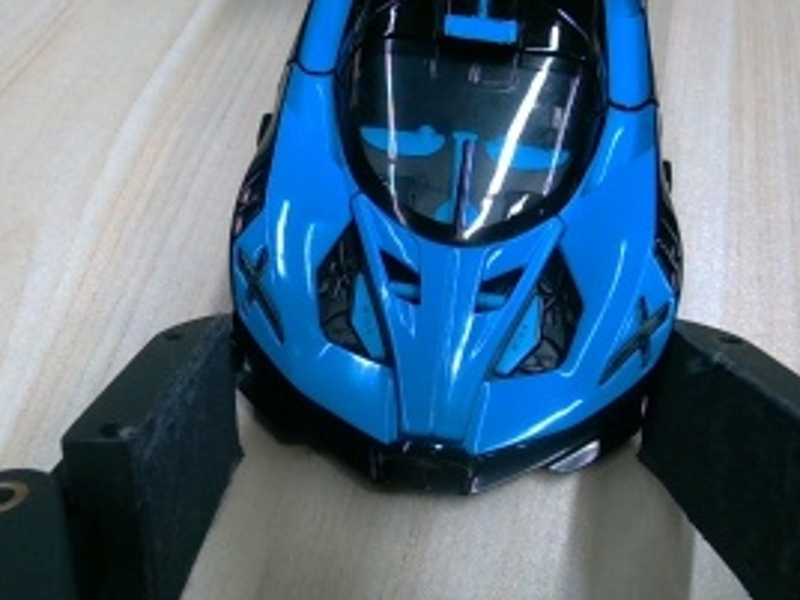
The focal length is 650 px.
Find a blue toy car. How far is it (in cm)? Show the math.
Position in the image: (458, 264)
Edges: (234, 225), (676, 225)
Size in pixels = 676 - 234 = 442 px
Actual size ≈ 5.9 cm
Distance from the camera = focal length · actual size / size in pixels = 650 · 5.9 / 442 = 8.7 cm
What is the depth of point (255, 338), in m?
0.084
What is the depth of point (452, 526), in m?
0.101
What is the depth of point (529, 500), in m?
0.102
